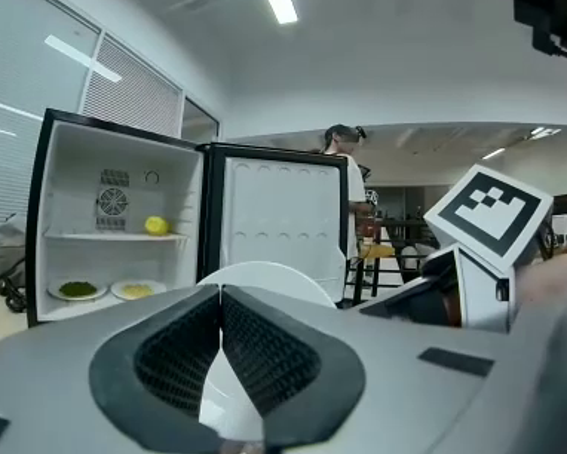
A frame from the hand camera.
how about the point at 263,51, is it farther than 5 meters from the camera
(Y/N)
N
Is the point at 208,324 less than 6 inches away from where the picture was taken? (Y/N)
Y
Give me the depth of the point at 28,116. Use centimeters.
62.2 centimeters
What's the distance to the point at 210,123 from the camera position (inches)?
103.5 inches
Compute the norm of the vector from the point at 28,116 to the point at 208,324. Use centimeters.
157.8 centimeters
